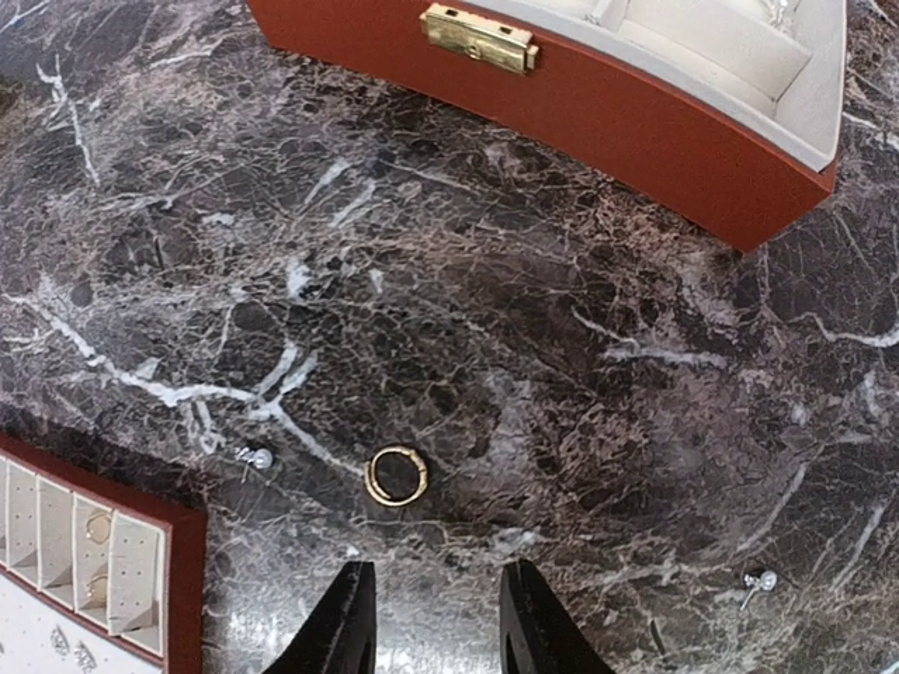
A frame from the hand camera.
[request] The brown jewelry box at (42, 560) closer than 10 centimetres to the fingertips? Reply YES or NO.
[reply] NO
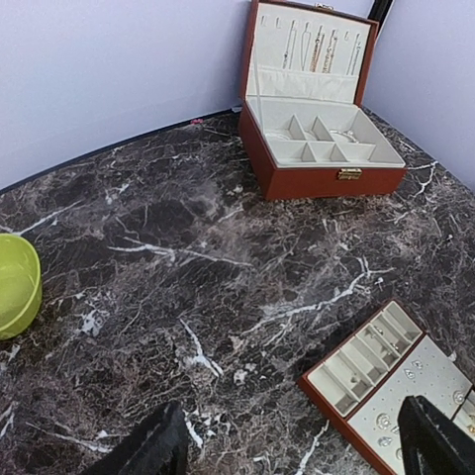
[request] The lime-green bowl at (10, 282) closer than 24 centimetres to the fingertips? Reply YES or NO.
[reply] NO
